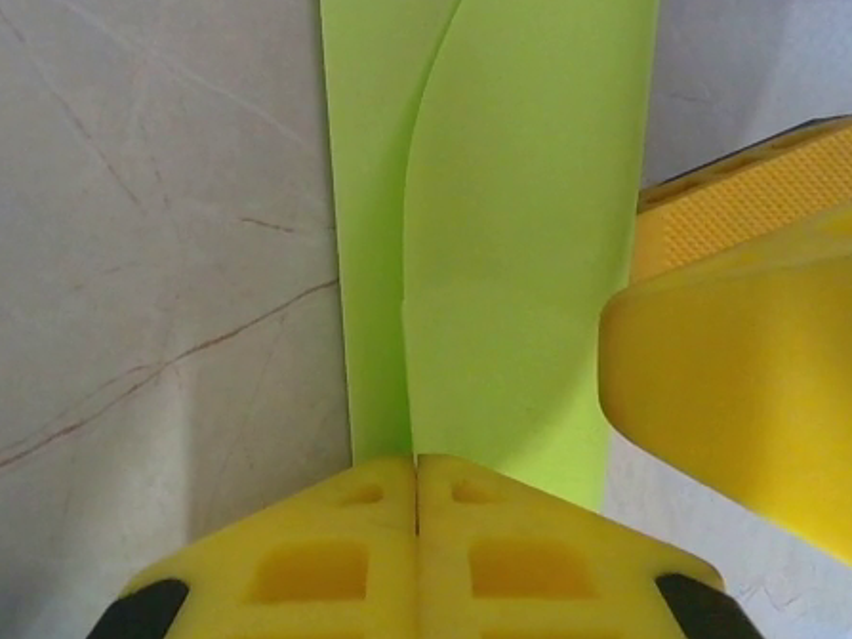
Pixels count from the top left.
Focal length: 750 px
end effector tip to the sheet at <517, 193> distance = 4.3 cm
